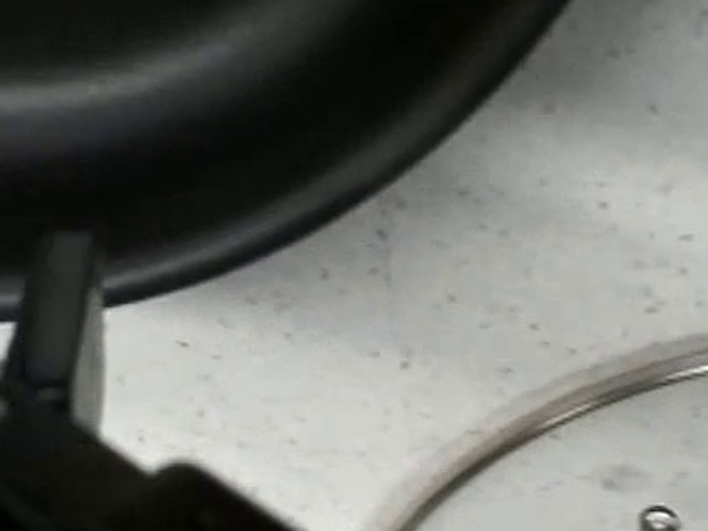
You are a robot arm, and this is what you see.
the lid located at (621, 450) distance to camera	37 centimeters.
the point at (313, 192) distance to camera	25 centimeters.
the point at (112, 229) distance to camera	27 centimeters.
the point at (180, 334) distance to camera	35 centimeters.
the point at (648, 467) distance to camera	38 centimeters.
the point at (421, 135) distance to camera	24 centimeters.
